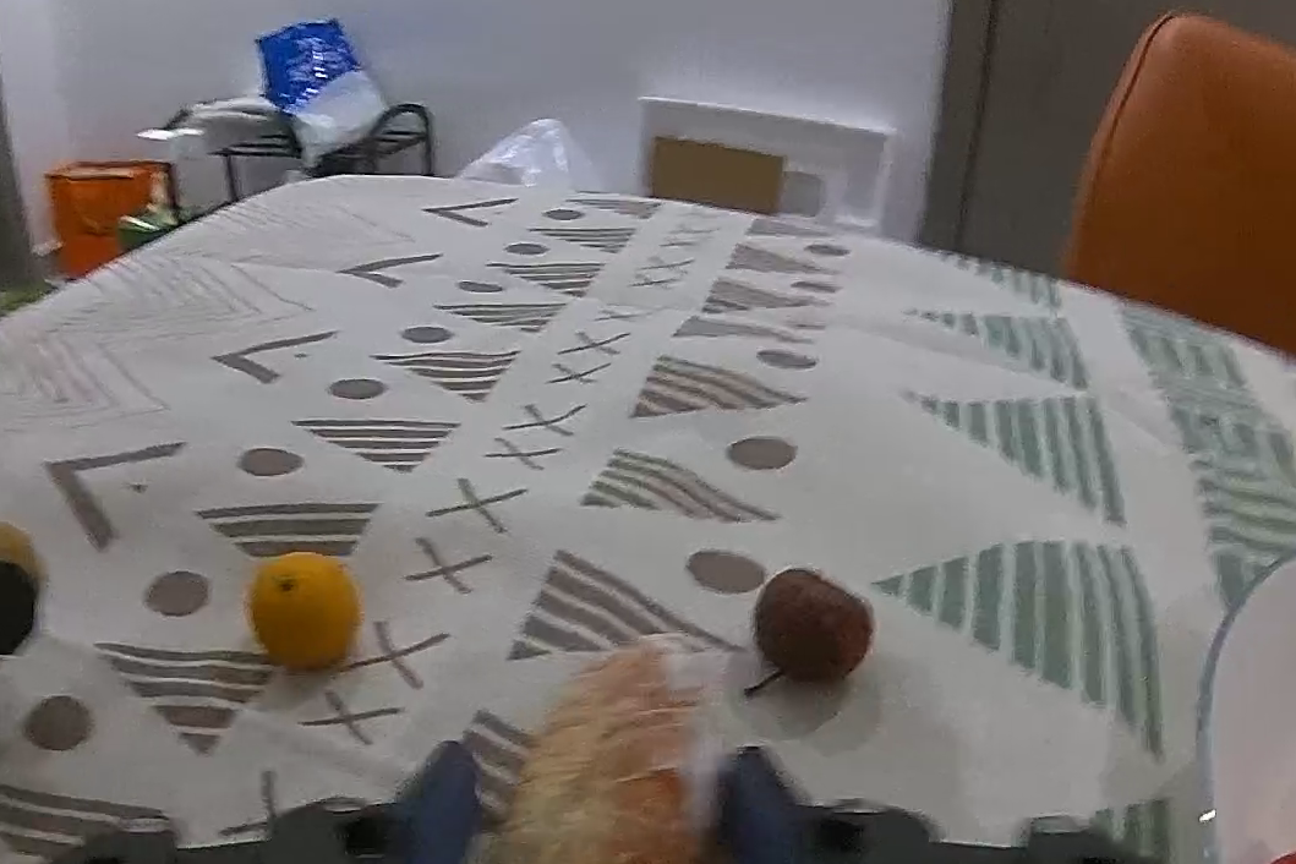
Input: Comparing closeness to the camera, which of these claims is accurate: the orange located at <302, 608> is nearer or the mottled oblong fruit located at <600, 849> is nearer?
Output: the mottled oblong fruit is nearer
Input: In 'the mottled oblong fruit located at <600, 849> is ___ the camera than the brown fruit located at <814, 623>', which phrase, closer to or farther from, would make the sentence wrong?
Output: farther from
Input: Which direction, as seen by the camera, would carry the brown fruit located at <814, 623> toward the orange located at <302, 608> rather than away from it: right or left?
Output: left
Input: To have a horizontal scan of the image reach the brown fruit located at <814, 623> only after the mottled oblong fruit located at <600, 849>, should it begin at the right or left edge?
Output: left
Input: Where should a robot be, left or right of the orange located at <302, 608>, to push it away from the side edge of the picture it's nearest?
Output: left
